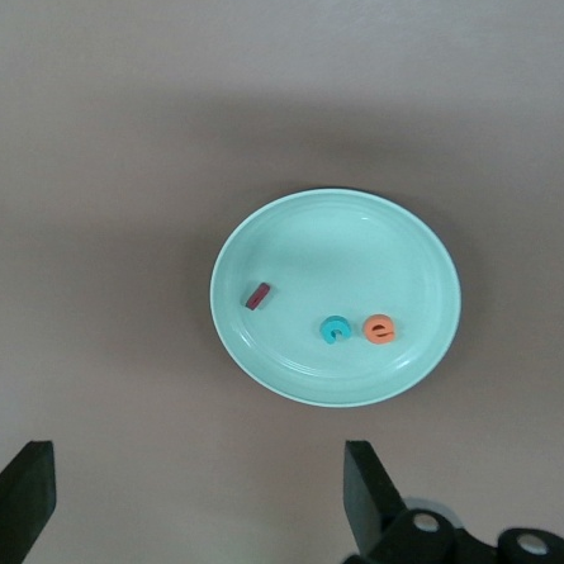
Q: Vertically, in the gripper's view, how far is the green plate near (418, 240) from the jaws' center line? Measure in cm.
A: 6.3 centimeters up
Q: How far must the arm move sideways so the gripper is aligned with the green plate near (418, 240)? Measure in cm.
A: 15.2 centimeters right
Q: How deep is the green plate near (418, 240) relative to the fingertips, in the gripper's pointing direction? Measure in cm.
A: 21.5 centimeters
